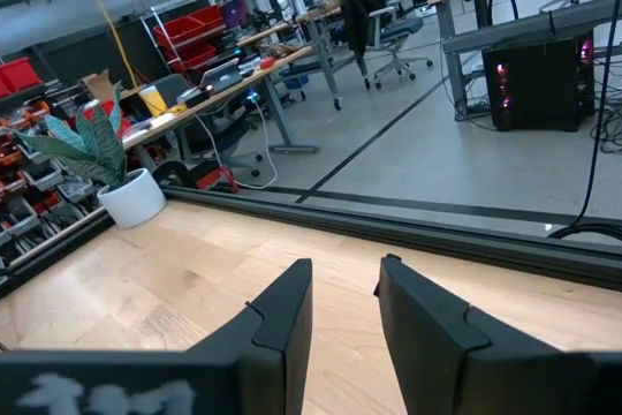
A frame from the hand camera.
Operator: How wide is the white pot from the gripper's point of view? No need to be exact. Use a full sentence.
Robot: The breadth of the white pot is about 9 centimeters.
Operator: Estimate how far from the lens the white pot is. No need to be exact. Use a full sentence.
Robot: Along the camera's viewing axis, the white pot is 65 centimeters out.
